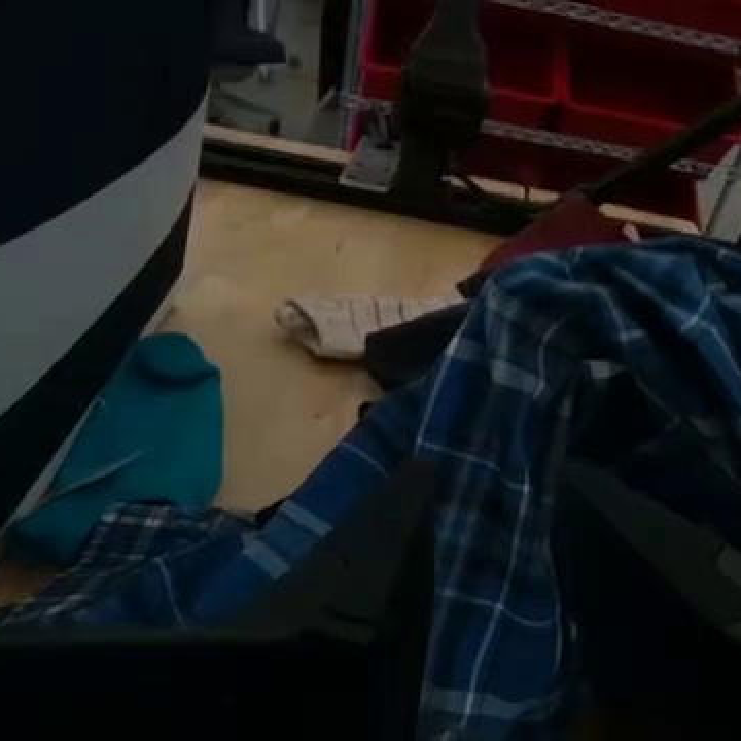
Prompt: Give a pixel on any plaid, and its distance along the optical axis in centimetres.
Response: (682, 435), 17.4 centimetres

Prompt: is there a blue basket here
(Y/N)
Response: N

